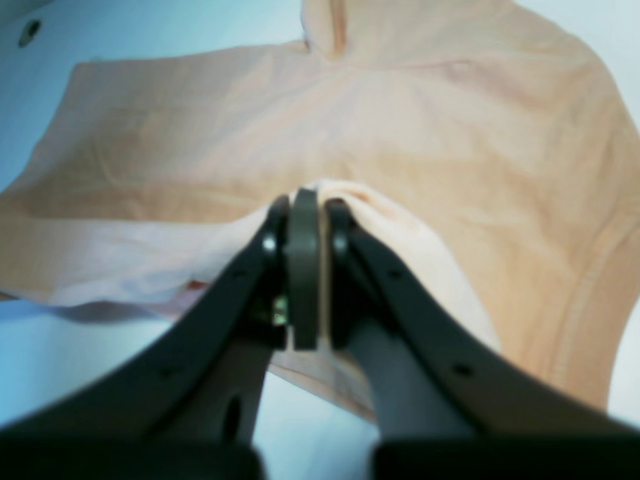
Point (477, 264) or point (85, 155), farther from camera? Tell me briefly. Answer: I'd go with point (85, 155).
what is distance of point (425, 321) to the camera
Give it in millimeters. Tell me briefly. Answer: Roughly 69 mm from the viewpoint.
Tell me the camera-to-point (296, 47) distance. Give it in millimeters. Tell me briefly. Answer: 356 mm from the camera.
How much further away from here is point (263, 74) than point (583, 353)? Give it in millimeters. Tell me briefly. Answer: Something like 180 mm.
